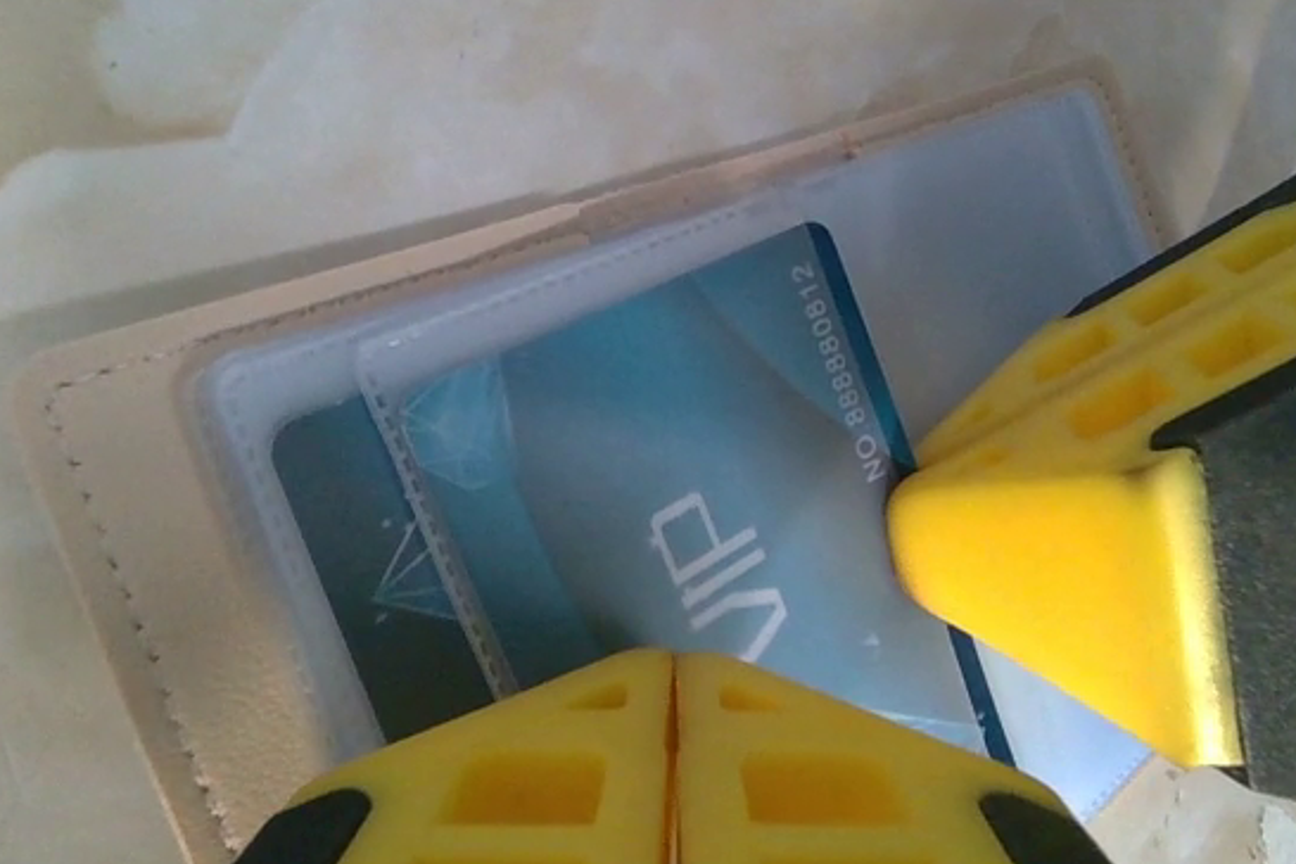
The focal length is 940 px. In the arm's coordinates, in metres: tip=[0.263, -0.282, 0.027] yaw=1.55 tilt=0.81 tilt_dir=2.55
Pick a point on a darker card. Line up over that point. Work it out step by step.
Darker card: pixel (338, 516)
Where the gripper would land: (612, 680)
Gap right in the image ~ -0.033 m
Gap up in the image ~ 0.017 m
Image right, in the arm's axes = (cos(yaw), sin(yaw)) = (cos(1.55), sin(1.55)) = (0.021, 1.000)
Image up, in the arm's axes = (-sin(yaw), cos(yaw)) = (-1.000, 0.021)
Move = gap right * image right + gap up * image up = -0.033 * (0.021, 1.000) + 0.017 * (-1.000, 0.021) = (-0.018, -0.033) m
Goal = tip + move = (0.263, -0.282) + (-0.018, -0.033) = (0.245, -0.315) m
Length of the move = sqrt((-0.018)**2 + (-0.033)**2) = 0.038 m
Lined up already (within 0.02 m)? 0.038 >= 0.02, so no
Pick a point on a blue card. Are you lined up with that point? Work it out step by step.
Blue card: pixel (682, 492)
Where the gripper would land: (612, 680)
Gap right in the image ~ 0.003 m
Gap up in the image ~ 0.020 m
Image right, in the arm's axes = (cos(yaw), sin(yaw)) = (cos(1.55), sin(1.55)) = (0.021, 1.000)
Image up, in the arm's axes = (-sin(yaw), cos(yaw)) = (-1.000, 0.021)
Move = gap right * image right + gap up * image up = 0.003 * (0.021, 1.000) + 0.020 * (-1.000, 0.021) = (-0.020, 0.003) m
Goal = tip + move = (0.263, -0.282) + (-0.020, 0.003) = (0.243, -0.279) m
Length of the move = sqrt((-0.020)**2 + 0.003**2) = 0.02022 m
Lined up (within 0.02 m)? 0.02022 >= 0.02, so no
